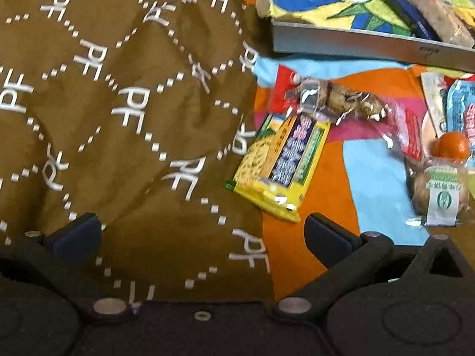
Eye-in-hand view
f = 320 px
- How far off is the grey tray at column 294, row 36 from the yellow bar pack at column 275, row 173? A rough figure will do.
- 15 cm.
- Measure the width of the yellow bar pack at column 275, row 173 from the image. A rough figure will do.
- 5 cm.
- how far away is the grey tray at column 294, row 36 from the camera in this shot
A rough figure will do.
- 29 cm.
